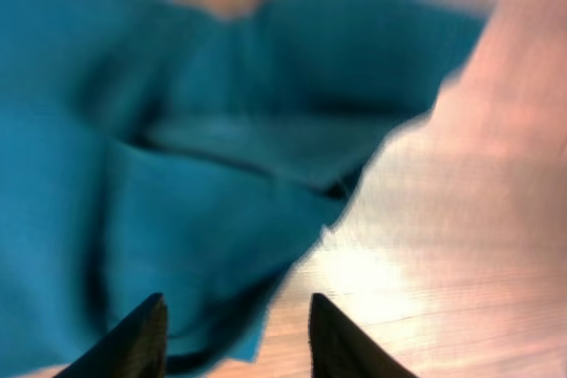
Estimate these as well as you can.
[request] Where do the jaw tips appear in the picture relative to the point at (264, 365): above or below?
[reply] above
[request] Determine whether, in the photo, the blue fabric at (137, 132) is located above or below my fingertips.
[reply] above
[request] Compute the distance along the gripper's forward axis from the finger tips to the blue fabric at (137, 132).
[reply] approximately 11.6 cm
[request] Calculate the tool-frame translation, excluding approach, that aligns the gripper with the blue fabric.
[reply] left by 5.8 cm and up by 1.6 cm
